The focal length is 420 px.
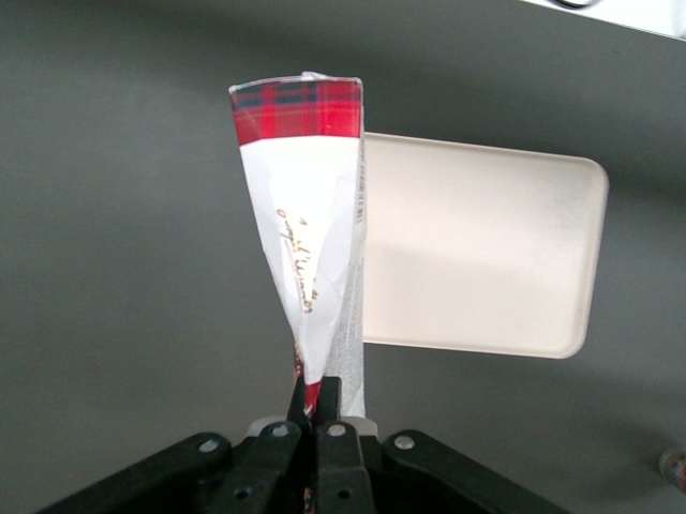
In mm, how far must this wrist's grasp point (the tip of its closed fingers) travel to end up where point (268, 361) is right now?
399

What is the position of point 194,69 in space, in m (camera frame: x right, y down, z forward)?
(-0.187, -0.239, 0.509)

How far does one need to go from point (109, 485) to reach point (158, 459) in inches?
0.46

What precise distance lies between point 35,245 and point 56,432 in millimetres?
245

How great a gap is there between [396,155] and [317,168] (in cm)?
41.5

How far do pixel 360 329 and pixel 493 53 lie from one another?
489mm

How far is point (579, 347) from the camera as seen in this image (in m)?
0.559

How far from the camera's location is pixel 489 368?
0.557 metres

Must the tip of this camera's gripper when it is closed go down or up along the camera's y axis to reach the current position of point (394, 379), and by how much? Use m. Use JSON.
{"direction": "down", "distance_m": 0.103}

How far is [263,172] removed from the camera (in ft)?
0.441

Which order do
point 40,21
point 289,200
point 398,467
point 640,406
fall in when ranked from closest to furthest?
point 398,467
point 289,200
point 40,21
point 640,406

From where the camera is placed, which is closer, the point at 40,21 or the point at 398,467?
the point at 398,467

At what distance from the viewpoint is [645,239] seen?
550mm

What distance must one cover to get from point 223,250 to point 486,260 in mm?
340

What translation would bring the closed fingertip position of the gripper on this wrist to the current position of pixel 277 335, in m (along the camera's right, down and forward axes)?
(-0.078, 0.043, 0.379)

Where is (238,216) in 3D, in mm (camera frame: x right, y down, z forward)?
(-136, -58, 527)

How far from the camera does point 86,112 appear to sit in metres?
0.508

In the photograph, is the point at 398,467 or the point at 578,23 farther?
the point at 578,23

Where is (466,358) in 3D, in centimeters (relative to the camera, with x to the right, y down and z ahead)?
(16.1, 12.8, 55.4)

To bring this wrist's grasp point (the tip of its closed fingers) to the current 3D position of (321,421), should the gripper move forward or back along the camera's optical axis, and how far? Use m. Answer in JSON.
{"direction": "back", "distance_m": 0.038}

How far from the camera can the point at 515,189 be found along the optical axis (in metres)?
0.538

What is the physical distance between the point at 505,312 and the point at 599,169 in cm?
22.3

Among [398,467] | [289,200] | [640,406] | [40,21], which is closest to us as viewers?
[398,467]

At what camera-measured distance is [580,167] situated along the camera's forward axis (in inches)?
21.20

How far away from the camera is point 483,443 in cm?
56.6

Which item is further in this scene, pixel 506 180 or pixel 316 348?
pixel 506 180

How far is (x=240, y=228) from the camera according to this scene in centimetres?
52.8
